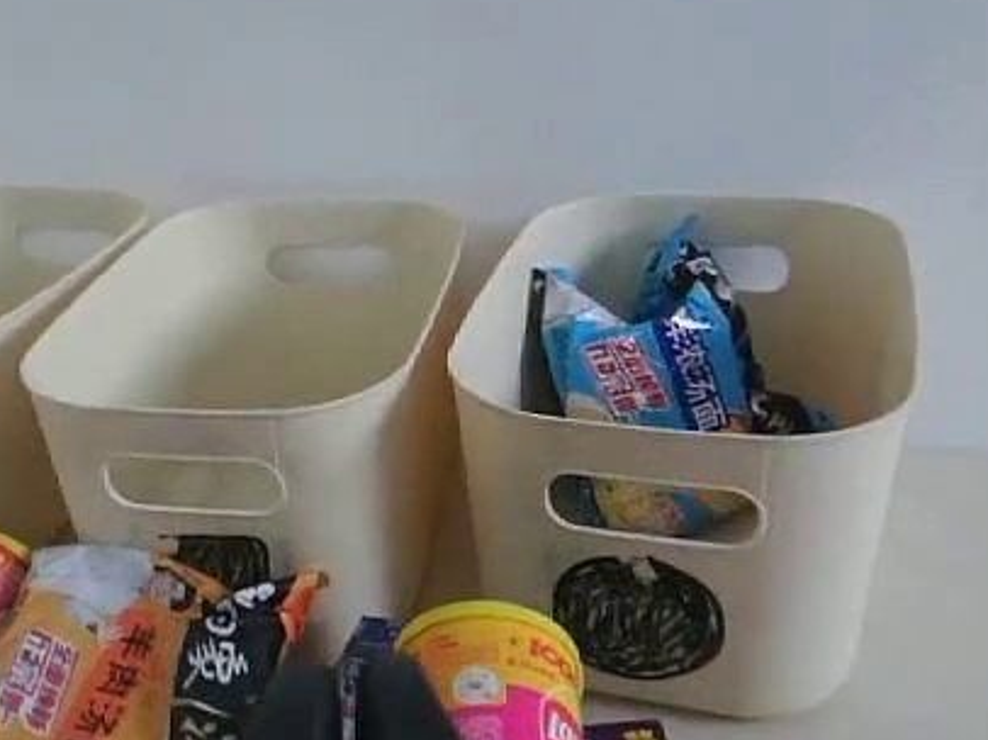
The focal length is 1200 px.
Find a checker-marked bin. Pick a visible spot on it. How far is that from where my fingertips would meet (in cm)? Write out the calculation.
Where the fingertips would meet: at (350, 736), depth ≈ 12.0 cm
Checker-marked bin: at (733, 621), depth ≈ 47.1 cm
Forward = object depth − fingertip depth = 47.1 − 12.0 = 35.1 cm
Right of the fingertips ≈ 14.8 cm
Down from the fingertips ≈ 4.8 cm
Total distance = √(forward² + right² + down²) = √(35.1² + 14.8² + 4.8²) = 38.4 cm
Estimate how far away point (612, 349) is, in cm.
58.3
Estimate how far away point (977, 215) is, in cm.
59.0
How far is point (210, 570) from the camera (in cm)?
52.7
